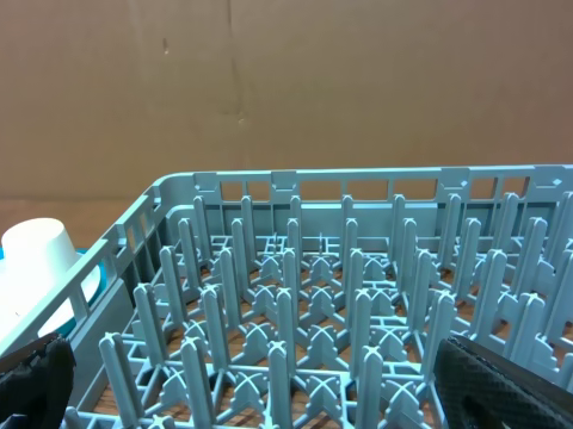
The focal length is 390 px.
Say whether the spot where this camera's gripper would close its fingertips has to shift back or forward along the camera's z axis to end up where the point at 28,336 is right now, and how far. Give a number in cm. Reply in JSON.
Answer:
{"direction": "forward", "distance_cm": 13.1}

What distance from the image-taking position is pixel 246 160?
2.048ft

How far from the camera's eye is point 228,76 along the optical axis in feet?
1.867

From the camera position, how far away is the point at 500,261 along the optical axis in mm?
300

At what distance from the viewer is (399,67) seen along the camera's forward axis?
548mm

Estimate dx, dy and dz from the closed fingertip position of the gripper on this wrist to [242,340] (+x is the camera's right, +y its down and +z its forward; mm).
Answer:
(-31, 78, 249)

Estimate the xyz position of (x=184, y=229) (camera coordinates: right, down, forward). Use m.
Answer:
(-0.106, 0.015, 0.392)

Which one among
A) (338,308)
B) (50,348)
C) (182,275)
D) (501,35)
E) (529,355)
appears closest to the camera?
(50,348)

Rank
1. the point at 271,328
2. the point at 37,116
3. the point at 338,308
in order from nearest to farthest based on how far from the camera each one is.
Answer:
the point at 271,328, the point at 338,308, the point at 37,116

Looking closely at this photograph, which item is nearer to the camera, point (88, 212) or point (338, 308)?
point (338, 308)

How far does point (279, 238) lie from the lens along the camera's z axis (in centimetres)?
48.1

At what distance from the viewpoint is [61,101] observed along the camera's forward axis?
0.604 meters

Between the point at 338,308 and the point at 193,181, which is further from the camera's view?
the point at 193,181

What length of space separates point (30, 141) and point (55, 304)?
1.713ft

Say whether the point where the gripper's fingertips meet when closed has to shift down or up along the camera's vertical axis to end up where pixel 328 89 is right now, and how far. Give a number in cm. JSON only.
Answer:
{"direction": "up", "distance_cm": 21.5}

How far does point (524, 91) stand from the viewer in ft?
1.806

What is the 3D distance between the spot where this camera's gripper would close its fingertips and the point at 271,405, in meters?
0.172

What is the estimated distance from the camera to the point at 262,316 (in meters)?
0.368

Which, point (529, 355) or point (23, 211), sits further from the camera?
point (23, 211)

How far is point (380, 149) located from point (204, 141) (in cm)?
27.4

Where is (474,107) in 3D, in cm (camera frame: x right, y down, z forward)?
(26.2, -15.0, 56.4)

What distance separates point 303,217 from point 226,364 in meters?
0.218

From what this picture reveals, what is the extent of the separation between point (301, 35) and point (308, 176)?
22.3 centimetres

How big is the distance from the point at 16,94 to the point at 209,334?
58.5cm

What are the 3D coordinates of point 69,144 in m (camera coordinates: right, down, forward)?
(-0.374, -0.120, 0.636)

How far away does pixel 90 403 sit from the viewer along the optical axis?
28.1 centimetres

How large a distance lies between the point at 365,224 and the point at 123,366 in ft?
1.028
